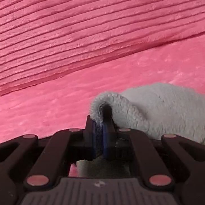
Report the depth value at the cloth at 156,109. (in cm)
Roughly 13.2 cm.
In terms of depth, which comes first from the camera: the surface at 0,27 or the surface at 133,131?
The surface at 133,131.
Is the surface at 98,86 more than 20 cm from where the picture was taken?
Yes.
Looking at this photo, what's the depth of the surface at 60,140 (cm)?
Roughly 8.6 cm.
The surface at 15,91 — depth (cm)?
Roughly 49.9 cm.
